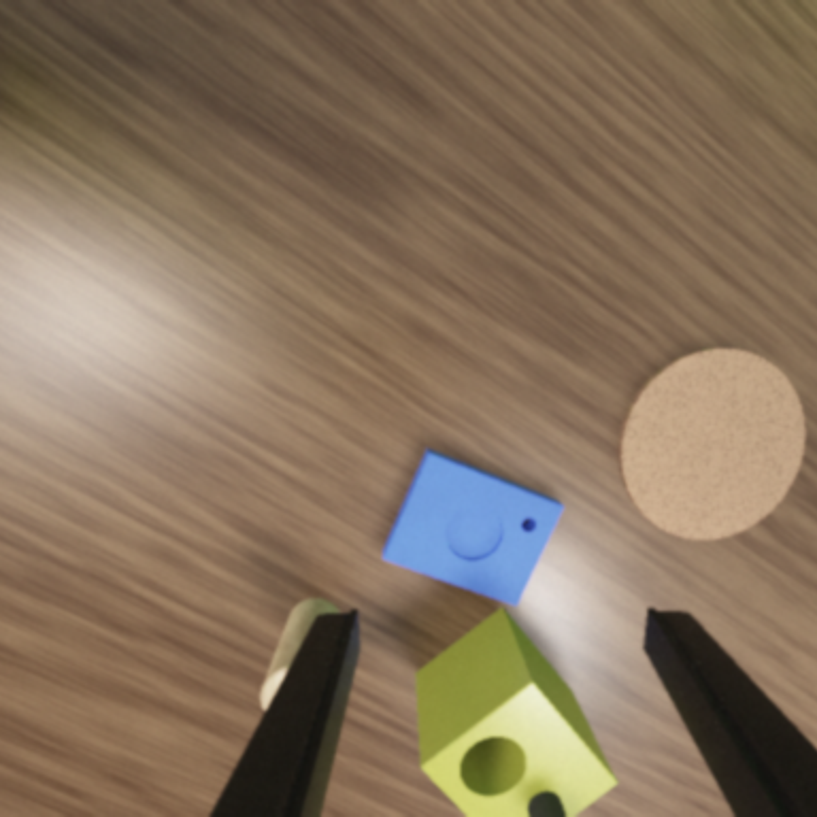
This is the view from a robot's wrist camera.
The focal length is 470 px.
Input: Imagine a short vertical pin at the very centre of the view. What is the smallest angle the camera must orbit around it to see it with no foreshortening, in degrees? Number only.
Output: 81
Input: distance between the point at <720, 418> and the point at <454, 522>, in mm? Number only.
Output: 142
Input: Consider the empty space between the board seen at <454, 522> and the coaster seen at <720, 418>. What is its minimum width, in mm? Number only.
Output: 34
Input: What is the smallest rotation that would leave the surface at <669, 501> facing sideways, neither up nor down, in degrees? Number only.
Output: 90
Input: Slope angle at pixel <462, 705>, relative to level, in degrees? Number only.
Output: 90
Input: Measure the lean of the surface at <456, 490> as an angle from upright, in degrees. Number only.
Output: 90
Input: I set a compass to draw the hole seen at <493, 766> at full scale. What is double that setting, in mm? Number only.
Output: 28
